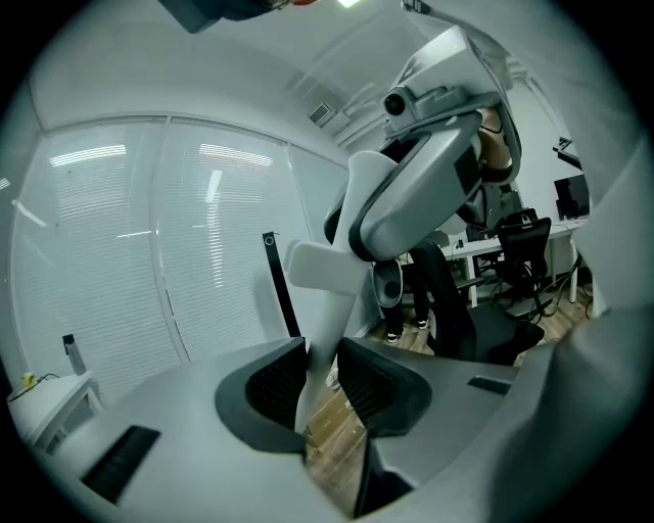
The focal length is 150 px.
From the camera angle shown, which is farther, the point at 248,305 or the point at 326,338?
the point at 248,305

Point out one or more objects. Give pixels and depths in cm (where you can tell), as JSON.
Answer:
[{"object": "broader white crosspiece", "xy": [321, 269], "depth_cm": 6.8}, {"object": "thin white handle", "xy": [316, 342]}]

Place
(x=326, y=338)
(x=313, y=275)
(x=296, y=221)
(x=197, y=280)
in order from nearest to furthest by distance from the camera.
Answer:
(x=313, y=275), (x=326, y=338), (x=197, y=280), (x=296, y=221)

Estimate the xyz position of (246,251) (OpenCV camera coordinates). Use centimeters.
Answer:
(-54.2, -6.9, 100.7)

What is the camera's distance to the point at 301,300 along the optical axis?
1.24 m

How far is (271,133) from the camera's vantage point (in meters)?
1.28

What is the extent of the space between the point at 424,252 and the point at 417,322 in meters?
1.51

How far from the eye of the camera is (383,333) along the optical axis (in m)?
1.65

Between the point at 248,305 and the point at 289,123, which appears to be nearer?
the point at 248,305

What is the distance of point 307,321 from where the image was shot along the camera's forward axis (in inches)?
48.60

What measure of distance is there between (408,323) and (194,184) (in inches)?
96.52

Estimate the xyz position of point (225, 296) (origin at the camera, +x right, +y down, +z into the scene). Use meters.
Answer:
(-0.618, 0.220, 0.853)

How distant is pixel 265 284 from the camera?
3.478 feet

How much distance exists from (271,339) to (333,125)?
3.02 m

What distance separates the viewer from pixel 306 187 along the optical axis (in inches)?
60.76

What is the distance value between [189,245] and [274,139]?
4.524ft

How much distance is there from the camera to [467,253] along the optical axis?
3.879ft

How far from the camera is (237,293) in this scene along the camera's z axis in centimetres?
91.1
